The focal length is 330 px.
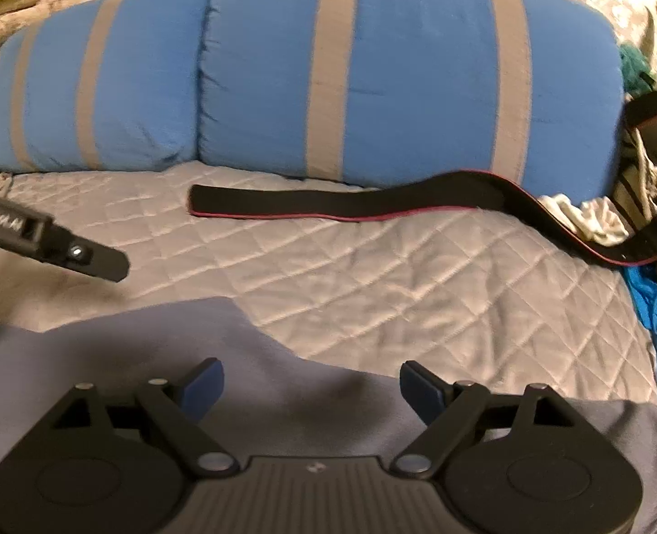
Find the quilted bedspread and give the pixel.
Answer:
(361, 285)

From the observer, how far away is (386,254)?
30.3 centimetres

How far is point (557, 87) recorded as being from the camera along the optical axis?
0.286m

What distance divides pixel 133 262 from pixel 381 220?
0.819ft

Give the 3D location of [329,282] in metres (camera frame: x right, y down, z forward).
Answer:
(0.001, 0.013, 0.280)

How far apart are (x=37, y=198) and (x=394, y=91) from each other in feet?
1.871

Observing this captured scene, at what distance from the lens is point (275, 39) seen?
33.4 centimetres

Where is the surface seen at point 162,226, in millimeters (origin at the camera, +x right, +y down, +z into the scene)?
(-178, -46, 331)

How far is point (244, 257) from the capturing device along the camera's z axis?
0.996 feet

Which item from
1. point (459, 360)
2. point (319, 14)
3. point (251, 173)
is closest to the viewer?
point (459, 360)

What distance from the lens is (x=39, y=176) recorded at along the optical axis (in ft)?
1.493

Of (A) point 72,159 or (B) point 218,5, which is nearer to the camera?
(B) point 218,5

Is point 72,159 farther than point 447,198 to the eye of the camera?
Yes

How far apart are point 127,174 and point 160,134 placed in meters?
0.084

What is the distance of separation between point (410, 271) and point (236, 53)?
33.2cm

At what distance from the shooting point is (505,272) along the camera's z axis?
26.8cm

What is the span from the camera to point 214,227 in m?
0.336

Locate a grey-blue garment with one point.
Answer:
(89,363)

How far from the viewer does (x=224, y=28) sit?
13.36 inches
